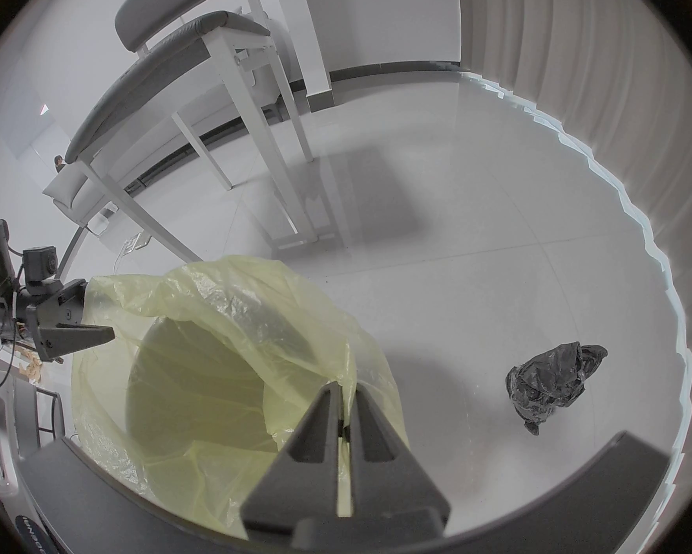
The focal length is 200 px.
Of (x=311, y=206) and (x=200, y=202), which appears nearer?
(x=311, y=206)

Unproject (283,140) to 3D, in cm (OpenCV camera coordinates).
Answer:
(-28.2, -62.0, 79.8)

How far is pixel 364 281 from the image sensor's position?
0.395 m

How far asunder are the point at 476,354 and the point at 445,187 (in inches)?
16.04

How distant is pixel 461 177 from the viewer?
48.6 centimetres

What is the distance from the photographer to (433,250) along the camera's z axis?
39.8 cm

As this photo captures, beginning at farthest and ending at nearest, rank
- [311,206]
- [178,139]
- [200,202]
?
[178,139] > [200,202] > [311,206]

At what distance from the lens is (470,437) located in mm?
235

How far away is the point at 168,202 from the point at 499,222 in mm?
1364

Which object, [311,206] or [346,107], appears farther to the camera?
[346,107]

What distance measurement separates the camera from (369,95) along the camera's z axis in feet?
3.076

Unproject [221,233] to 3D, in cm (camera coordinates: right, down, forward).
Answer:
(-38.6, -13.4, 56.2)

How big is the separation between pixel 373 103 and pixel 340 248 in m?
0.929

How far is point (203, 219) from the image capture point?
0.631 m

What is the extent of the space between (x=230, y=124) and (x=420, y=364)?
5.321 feet

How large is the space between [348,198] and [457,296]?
1.166 feet

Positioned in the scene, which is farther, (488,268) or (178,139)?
(178,139)

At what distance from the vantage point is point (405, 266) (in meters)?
0.394

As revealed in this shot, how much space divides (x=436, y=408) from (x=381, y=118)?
99.9 centimetres

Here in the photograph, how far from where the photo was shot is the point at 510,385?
0.222 metres

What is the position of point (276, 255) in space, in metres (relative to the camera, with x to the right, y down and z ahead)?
(-0.165, -0.051, 0.470)

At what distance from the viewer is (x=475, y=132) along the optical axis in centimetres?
59.9

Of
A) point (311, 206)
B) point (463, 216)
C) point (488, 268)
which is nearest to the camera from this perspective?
point (488, 268)
